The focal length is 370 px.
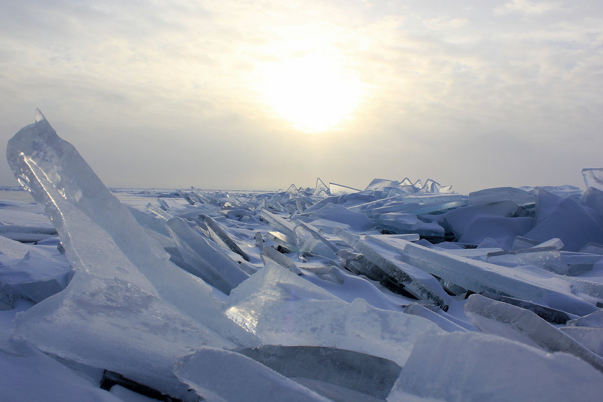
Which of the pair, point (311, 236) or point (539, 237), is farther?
point (539, 237)

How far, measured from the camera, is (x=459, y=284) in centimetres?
161

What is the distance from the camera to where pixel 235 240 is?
234cm

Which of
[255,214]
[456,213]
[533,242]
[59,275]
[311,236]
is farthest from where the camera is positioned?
[255,214]

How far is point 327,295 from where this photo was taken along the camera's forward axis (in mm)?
855

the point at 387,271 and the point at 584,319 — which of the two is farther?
the point at 387,271

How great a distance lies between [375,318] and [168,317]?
1.21ft

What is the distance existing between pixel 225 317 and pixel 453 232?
349 cm

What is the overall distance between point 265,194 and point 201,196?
4675 millimetres

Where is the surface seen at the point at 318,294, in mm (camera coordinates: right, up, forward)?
(37, -207, 821)

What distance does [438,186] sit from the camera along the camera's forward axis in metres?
7.40

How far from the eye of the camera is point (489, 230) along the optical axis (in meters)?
3.38

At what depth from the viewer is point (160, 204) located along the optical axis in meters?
5.61

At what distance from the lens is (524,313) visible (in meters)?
0.77

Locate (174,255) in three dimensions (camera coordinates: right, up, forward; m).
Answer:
(-0.46, -0.20, 1.35)

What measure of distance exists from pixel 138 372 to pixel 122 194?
15.4 meters

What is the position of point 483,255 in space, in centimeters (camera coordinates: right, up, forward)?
(107, -32, 219)

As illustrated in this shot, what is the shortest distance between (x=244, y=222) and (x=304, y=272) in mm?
2924

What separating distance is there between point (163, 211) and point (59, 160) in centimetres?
170

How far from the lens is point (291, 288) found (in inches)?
31.3

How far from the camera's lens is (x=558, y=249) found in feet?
7.02

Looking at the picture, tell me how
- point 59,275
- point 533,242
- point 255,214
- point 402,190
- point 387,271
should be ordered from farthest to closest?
point 402,190 > point 255,214 > point 533,242 > point 387,271 > point 59,275
